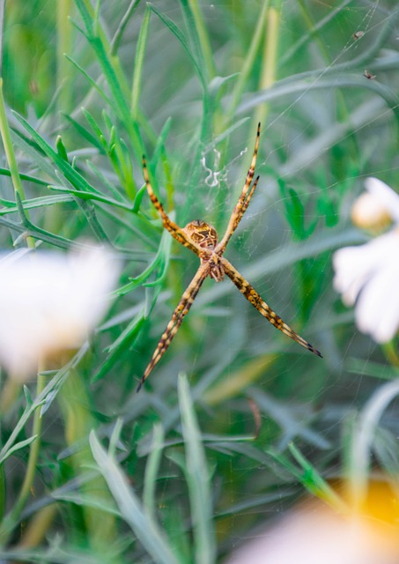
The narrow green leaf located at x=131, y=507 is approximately 0.4 centimeters in width.
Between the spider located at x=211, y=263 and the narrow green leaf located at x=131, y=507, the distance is 5.3 centimeters.
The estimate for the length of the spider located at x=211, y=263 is 5.7 centimeters.
